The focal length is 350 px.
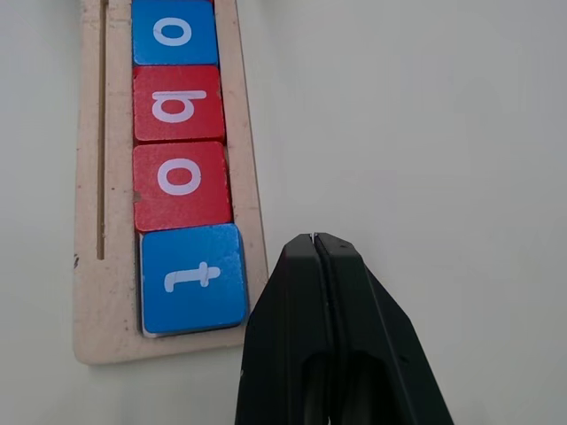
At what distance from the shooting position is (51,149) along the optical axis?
13.6 centimetres

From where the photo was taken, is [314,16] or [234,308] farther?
[314,16]

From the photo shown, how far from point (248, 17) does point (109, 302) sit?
0.14m

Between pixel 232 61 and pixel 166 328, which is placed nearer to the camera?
pixel 166 328

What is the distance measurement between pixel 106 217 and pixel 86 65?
6.3 centimetres

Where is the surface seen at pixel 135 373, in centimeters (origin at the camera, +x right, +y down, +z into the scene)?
(-4.5, 5.2, 11.2)

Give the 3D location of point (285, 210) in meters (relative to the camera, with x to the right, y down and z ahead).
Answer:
(0.003, 0.000, 0.138)

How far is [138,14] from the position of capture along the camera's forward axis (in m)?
0.14

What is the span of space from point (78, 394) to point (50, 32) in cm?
14.3

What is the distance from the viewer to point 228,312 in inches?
4.03

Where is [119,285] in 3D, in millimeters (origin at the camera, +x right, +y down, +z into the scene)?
(-48, 22, 105)

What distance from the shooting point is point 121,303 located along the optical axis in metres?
0.10

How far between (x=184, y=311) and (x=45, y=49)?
0.419 feet

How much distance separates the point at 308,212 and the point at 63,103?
109mm

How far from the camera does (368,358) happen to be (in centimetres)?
5.9

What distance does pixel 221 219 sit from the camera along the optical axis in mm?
113

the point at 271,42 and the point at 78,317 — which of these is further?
the point at 271,42

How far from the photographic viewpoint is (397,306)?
2.74 inches

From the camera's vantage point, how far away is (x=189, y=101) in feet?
0.42

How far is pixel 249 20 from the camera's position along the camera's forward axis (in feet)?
0.53

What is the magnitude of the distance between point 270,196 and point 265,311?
0.248 feet
